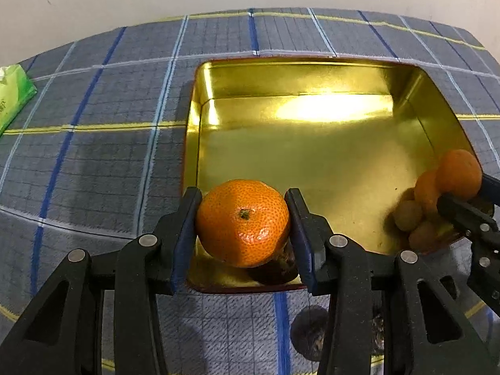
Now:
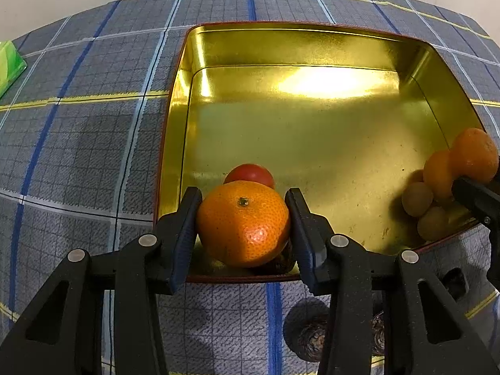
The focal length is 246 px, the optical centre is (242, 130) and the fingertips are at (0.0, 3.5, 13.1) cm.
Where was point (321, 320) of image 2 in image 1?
[323, 323]
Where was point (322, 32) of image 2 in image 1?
[320, 64]
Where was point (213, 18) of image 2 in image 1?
[218, 48]
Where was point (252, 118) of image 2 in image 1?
[258, 143]
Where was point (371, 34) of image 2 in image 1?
[366, 62]
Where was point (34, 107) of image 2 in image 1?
[48, 132]
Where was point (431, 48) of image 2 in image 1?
[423, 71]
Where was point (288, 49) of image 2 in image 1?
[289, 80]
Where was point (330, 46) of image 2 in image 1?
[328, 76]
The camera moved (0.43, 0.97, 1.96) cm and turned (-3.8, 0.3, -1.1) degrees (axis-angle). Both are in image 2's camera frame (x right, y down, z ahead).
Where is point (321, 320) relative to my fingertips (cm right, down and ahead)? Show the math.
In image 1: (323, 323)
Lens distortion: too large to triangulate
Depth by eye ≈ 10.6 cm
Right of the camera ≈ 4.7 cm
Down from the camera ≈ 11.2 cm
Offset = (right, down, depth) - fingertips = (4.7, 11.2, 10.6) - (0.0, 3.5, 13.1) = (4.7, 7.7, -2.5) cm
Would the fingertips close on that exact spot? no
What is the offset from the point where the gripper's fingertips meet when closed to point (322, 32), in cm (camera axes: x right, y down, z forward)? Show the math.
In image 1: (320, 64)
Lens distortion: too large to triangulate
Depth by eye ≈ 18.8 cm
Right of the camera ≈ 6.8 cm
Down from the camera ≈ -8.3 cm
Offset = (right, down, depth) - fingertips = (6.8, -8.3, 18.8) - (0.0, 3.5, 13.1) = (6.8, -11.8, 5.7) cm
Would the fingertips close on that exact spot? no
